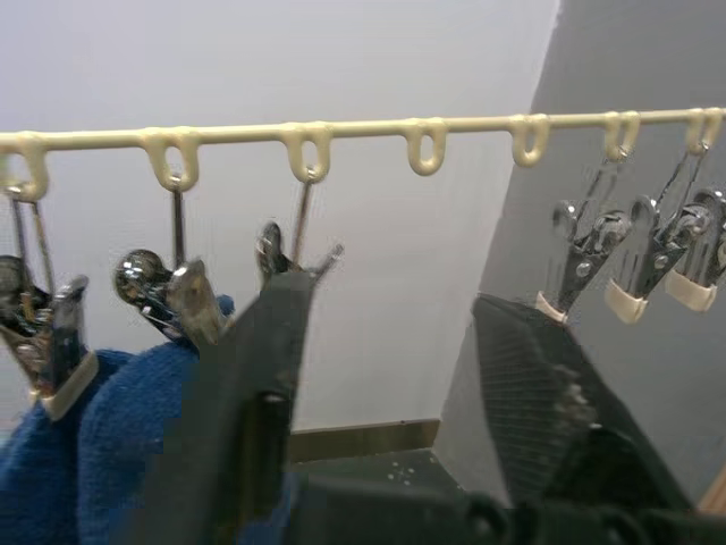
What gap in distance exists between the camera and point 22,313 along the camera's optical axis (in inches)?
5.31

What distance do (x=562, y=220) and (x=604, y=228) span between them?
23 mm

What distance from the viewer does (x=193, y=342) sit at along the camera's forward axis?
0.143 meters

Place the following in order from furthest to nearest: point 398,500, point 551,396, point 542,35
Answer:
point 542,35, point 551,396, point 398,500

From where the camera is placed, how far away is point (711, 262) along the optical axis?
0.204 meters

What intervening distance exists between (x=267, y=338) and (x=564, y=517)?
0.048 metres

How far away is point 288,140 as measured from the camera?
0.527 feet

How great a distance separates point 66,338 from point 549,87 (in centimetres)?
83.0

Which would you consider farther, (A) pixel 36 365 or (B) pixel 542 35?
(B) pixel 542 35

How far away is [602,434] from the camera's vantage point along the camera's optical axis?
0.064 m

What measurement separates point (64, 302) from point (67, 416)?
0.038m

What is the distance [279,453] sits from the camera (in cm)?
6.6

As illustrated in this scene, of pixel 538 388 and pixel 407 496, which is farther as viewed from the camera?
pixel 538 388

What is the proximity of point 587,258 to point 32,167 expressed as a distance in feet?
0.671

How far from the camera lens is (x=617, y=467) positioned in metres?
0.064

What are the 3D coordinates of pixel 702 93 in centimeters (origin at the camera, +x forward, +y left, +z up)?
(55.3, -42.8, 22.5)

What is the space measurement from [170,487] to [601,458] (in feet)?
0.193

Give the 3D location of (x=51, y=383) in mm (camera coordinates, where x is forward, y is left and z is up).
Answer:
(139, 98, -35)

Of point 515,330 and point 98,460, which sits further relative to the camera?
point 98,460

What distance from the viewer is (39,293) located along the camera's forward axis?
0.462 feet

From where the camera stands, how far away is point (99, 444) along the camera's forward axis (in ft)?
0.425

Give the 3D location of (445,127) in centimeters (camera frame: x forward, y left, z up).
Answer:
(18.6, -3.4, 6.0)

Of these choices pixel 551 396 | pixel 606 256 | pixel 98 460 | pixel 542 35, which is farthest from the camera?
pixel 542 35
